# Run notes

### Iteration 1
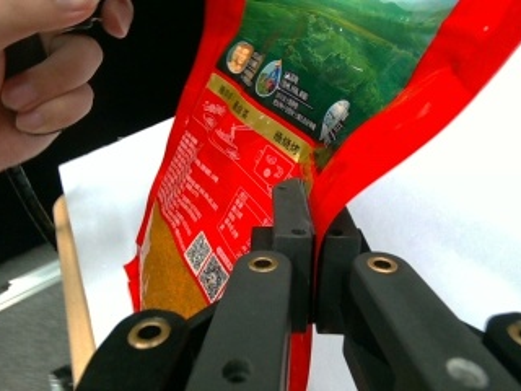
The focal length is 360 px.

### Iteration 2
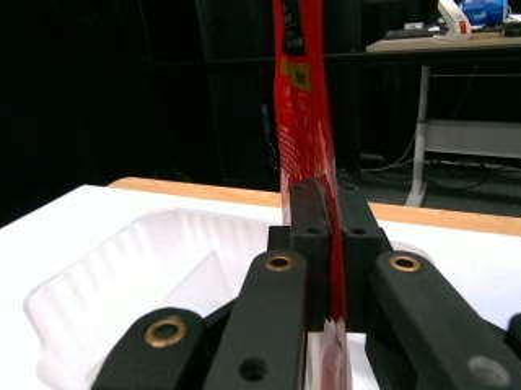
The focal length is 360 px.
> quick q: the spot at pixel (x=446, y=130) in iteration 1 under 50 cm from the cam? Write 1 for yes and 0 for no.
1
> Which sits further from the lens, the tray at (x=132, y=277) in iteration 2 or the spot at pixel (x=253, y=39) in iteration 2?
The spot at pixel (x=253, y=39) in iteration 2
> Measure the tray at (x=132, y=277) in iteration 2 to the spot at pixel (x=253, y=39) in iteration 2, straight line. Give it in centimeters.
135.2 cm
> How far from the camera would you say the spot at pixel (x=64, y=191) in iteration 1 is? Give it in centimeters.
31.2 cm
